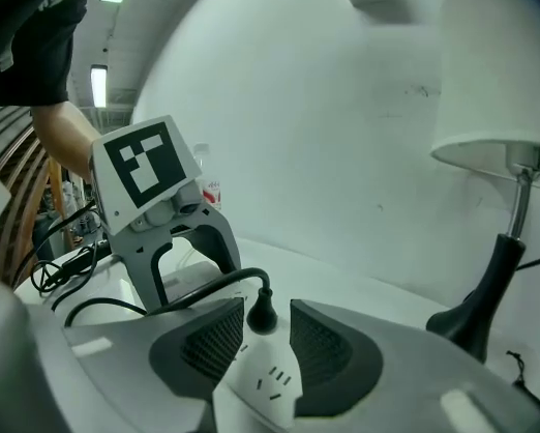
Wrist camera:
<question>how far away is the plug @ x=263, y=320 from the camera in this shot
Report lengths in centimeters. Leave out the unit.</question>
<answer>11.4</answer>
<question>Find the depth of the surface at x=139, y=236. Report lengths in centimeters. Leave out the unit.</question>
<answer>11.1</answer>
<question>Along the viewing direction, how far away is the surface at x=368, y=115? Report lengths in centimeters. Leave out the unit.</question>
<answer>20.0</answer>
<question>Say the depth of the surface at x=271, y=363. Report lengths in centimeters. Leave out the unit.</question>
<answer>9.0</answer>
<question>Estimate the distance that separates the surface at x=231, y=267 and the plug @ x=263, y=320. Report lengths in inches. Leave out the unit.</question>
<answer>3.6</answer>
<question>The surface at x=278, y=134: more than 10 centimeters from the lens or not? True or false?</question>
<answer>True.</answer>
